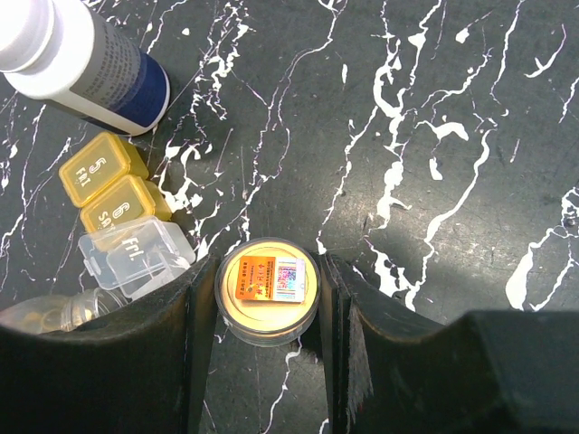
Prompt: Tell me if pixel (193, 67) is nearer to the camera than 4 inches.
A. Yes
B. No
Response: B

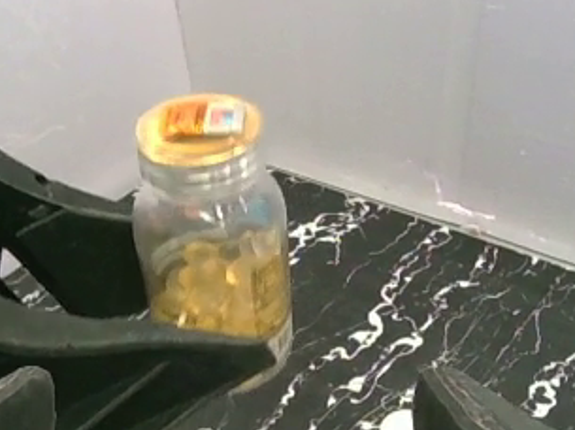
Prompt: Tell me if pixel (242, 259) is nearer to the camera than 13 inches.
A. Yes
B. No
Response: A

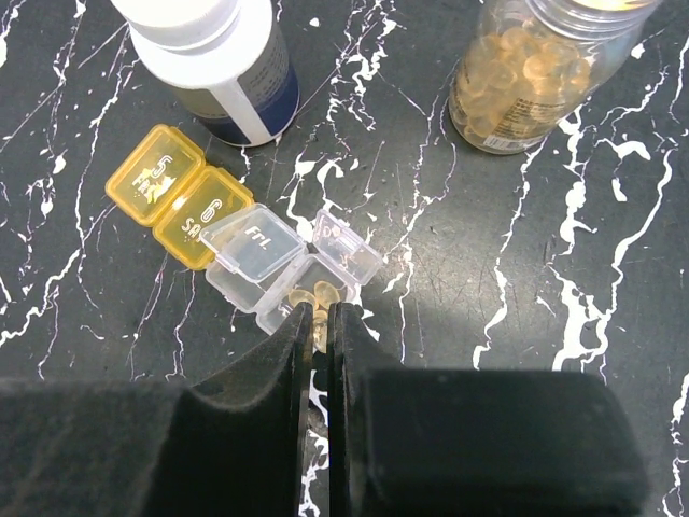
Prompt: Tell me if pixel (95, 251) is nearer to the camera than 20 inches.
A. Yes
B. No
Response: A

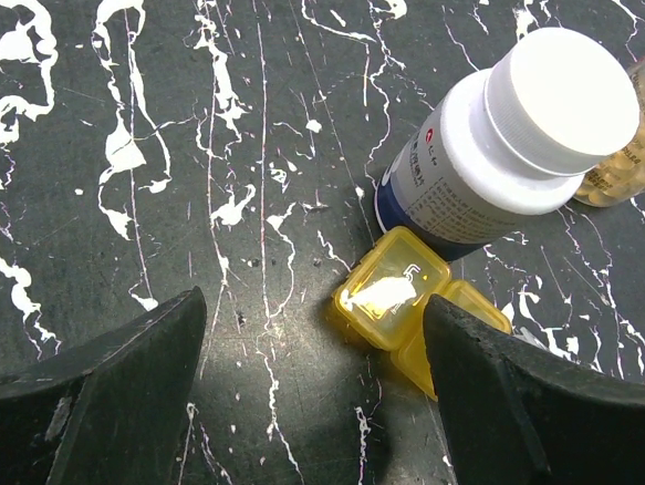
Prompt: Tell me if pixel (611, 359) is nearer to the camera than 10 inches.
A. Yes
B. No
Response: A

